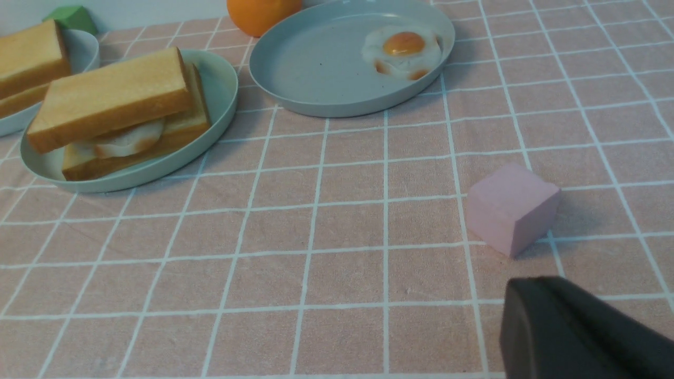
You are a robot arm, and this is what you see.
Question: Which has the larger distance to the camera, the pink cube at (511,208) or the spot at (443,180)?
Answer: The spot at (443,180) is farther.

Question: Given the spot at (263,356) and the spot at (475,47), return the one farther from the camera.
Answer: The spot at (475,47) is more distant.

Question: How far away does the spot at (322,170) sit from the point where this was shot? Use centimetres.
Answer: Somewhere near 34.8 cm.

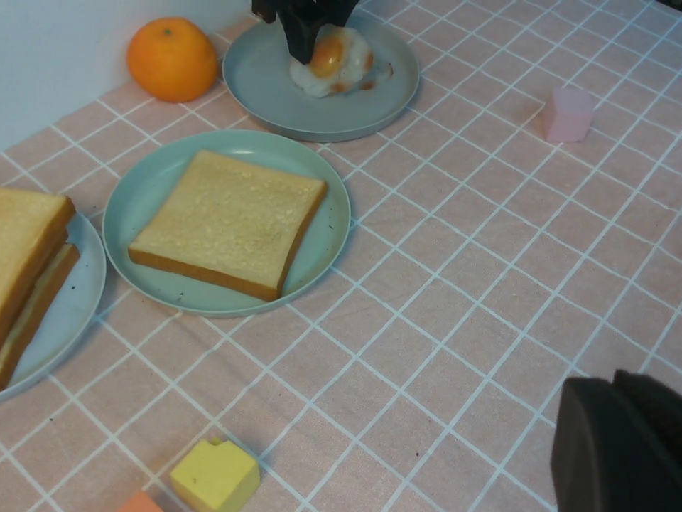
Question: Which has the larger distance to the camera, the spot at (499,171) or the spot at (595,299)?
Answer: The spot at (499,171) is farther.

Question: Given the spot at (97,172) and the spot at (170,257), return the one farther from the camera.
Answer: The spot at (97,172) is more distant.

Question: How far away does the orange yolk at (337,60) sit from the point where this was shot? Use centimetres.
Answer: Somewhere near 59.4 cm.

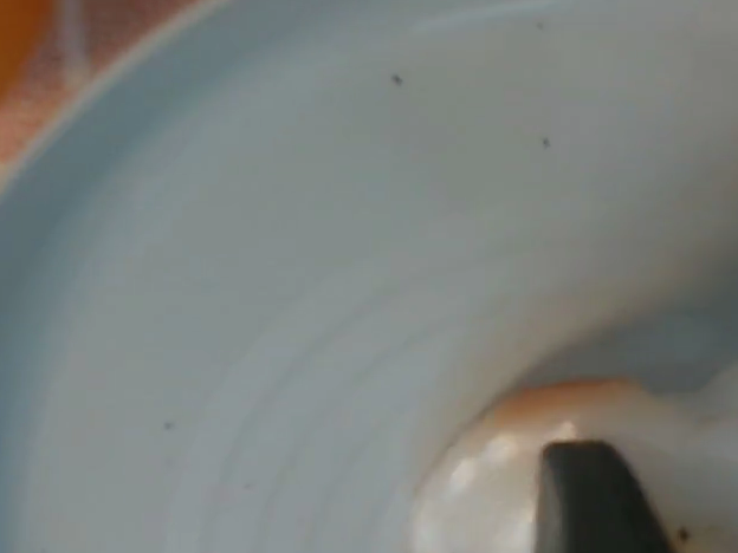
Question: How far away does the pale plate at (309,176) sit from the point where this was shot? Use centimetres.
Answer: Somewhere near 13.3 cm.

